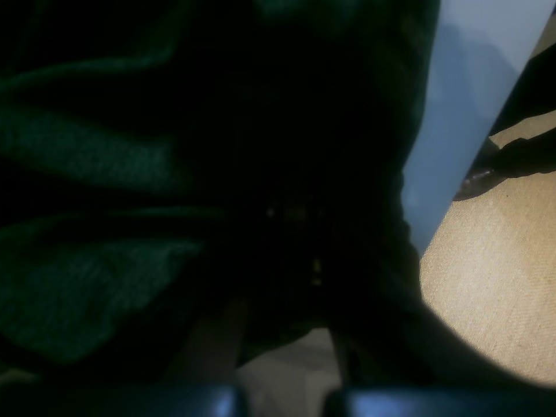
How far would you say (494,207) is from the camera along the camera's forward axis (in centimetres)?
106.5

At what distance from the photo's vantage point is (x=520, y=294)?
1.066 meters

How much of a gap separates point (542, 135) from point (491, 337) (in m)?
0.681

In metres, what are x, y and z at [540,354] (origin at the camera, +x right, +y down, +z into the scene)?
(0.953, 0.531, 1.071)

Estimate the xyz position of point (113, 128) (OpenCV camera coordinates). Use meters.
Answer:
(-0.067, -0.033, 0.133)

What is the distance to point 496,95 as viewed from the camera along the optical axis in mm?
176

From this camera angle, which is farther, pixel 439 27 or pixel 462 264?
pixel 462 264

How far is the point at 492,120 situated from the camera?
175 mm

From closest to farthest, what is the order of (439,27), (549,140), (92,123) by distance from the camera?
(92,123), (439,27), (549,140)

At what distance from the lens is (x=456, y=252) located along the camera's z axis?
102.7 centimetres

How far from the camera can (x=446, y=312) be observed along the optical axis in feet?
3.302

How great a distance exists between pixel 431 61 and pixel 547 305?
1.358 m

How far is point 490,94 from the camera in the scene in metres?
0.175

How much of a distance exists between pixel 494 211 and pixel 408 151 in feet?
3.759

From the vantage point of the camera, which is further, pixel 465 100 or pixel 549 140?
pixel 549 140

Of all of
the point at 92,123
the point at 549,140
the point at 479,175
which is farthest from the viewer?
the point at 479,175

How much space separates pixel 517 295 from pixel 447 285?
0.970 ft

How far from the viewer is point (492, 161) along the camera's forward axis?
972 mm

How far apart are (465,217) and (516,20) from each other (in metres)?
1.004

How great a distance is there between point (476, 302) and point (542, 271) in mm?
310

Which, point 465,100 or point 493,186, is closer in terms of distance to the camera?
point 465,100

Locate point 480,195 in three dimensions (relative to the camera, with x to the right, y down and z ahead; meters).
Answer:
(0.693, -0.044, 1.037)

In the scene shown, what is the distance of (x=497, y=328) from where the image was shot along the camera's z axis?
104.2 centimetres
